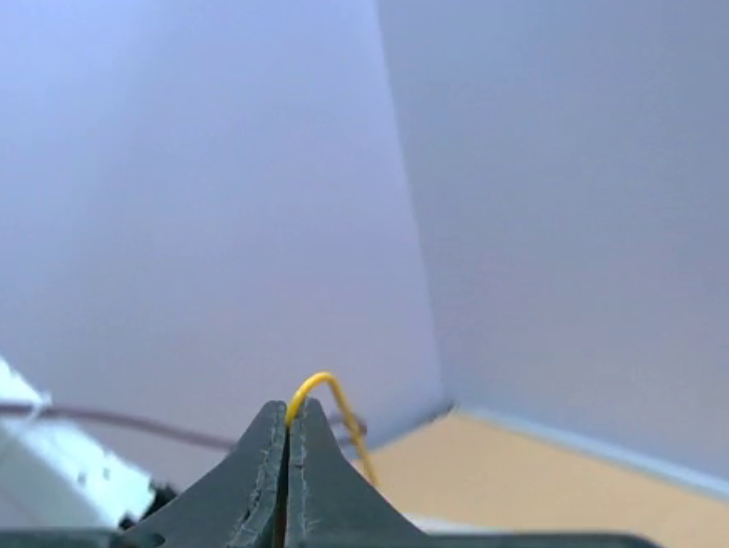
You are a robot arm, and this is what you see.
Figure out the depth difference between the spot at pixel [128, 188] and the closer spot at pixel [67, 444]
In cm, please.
40.0 centimeters

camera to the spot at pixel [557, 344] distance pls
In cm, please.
91.9 centimeters

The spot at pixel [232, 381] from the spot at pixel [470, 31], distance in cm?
56.5 centimeters

